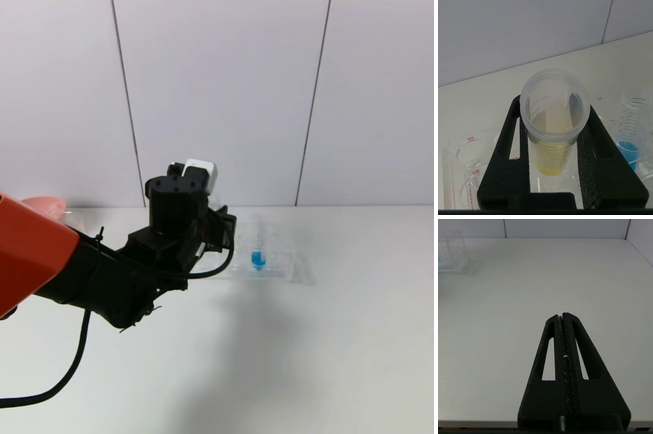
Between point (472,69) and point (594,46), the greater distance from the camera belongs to point (594,46).
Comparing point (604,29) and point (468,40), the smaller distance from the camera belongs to point (468,40).
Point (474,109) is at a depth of 302 millimeters.
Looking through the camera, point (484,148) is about 261 millimeters away.
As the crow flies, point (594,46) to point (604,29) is 36 millimeters.
